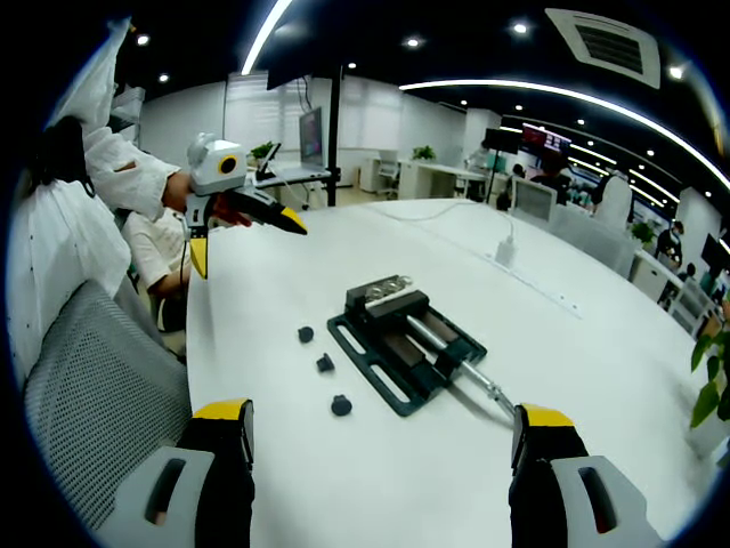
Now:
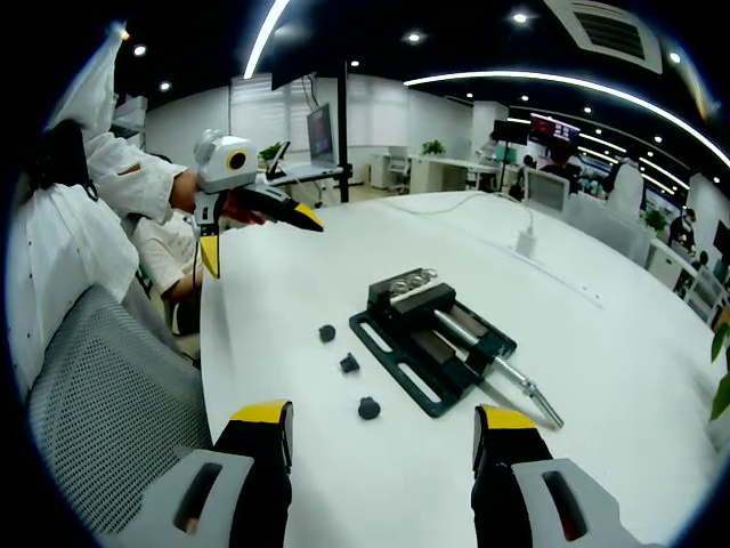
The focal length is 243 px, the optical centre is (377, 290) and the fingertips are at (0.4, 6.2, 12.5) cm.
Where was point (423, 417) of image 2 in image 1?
[392, 415]
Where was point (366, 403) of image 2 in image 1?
[339, 401]
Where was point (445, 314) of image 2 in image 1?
[417, 320]
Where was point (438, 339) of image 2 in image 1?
[409, 343]
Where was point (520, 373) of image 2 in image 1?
[486, 378]
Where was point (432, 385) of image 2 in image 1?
[402, 386]
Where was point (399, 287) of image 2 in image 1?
[375, 293]
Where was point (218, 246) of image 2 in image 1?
[206, 247]
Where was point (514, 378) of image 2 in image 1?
[480, 382]
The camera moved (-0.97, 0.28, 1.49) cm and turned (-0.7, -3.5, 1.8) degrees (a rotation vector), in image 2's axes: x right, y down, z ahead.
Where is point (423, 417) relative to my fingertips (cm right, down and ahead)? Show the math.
Same point in image 1: (392, 415)
Lens distortion: too large to triangulate
Depth by eye ≈ 18.2 cm
Right of the camera ≈ 3.9 cm
Down from the camera ≈ 10.6 cm
From the fingertips = (right, down, depth) - fingertips = (3.9, 10.6, 18.2) - (0.4, 6.2, 12.5) = (3.5, 4.4, 5.7) cm
Is that point where the fingertips would close? no
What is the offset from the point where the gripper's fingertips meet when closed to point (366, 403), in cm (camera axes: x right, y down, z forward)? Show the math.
Same point in image 1: (339, 401)
Lens distortion: small
Corrected for the turn = (339, 401) rotated by (0.7, 3.5, -1.8) degrees = (358, 398)
Parallax in x = 358 - 366 = -8 px, too small to triangulate
Depth by eye ≈ 17.9 cm
Right of the camera ≈ -0.9 cm
Down from the camera ≈ 9.0 cm
From the fingertips = (right, down, depth) - fingertips = (-0.9, 9.0, 17.9) - (0.4, 6.2, 12.5) = (-1.3, 2.8, 5.4) cm
Is that point where the fingertips would close? no
